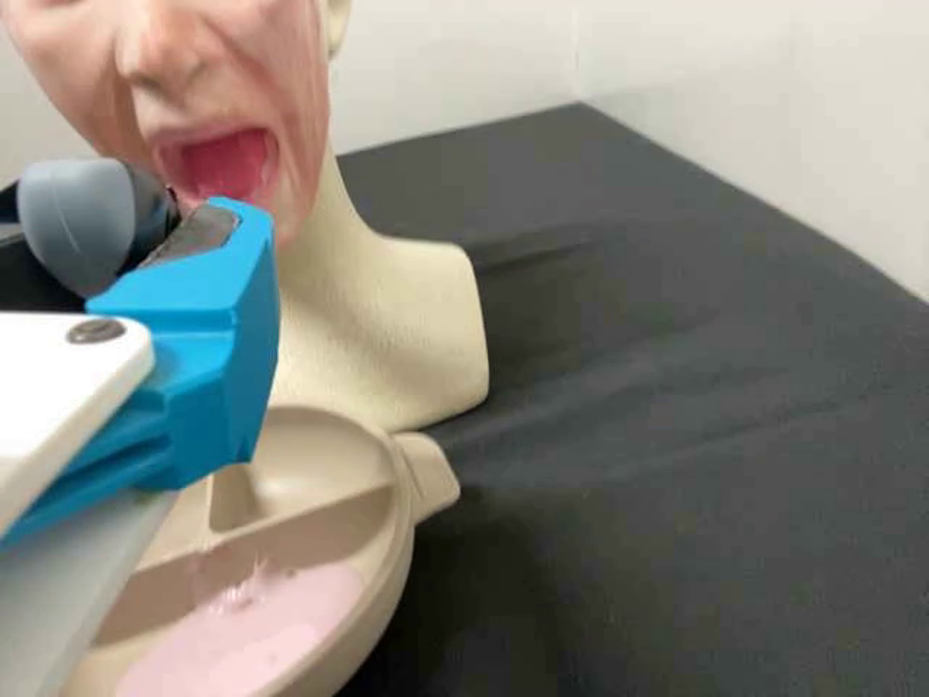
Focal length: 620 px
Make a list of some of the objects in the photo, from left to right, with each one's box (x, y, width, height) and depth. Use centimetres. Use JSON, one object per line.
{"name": "mannequin head", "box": [0, 0, 350, 244], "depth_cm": 23.7}
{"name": "beige divided plate", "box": [62, 408, 398, 289], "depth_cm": 31.5}
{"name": "pink yogurt", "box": [116, 565, 247, 132], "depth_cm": 25.6}

